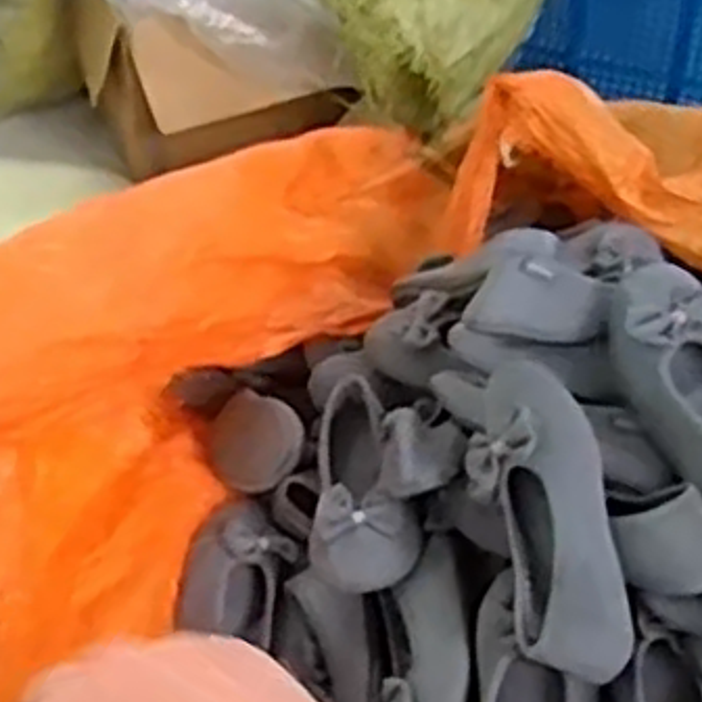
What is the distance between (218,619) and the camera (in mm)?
1080

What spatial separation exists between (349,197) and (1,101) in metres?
0.633

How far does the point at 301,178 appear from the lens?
4.636ft

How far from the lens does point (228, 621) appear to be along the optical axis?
1.081 meters

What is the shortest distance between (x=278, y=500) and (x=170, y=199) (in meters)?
0.309

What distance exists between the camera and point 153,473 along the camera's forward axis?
3.850 ft

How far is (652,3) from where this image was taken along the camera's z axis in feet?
5.762

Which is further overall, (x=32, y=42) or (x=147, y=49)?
(x=32, y=42)

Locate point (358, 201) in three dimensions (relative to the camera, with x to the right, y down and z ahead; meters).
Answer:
(0.009, -0.179, 1.462)

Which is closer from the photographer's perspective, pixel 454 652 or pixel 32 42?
pixel 454 652

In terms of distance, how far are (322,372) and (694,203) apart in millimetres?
467

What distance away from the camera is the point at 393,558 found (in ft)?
3.327

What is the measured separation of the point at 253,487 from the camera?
1155mm

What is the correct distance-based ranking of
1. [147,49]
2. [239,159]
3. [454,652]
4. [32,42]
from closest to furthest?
[454,652] < [239,159] < [147,49] < [32,42]

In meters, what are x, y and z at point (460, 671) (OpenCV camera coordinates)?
(0.087, 0.254, 0.935)

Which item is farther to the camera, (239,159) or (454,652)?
(239,159)

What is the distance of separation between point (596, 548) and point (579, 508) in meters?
0.032

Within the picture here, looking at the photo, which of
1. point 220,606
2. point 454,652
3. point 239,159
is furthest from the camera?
point 239,159

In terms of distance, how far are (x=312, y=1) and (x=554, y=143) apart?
36.4 centimetres

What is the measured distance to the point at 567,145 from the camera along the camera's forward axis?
1.294 meters

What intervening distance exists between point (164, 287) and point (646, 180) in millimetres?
546

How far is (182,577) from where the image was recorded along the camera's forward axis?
1086 millimetres

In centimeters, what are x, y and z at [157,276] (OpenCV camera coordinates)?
(-17.6, -6.6, 109.6)
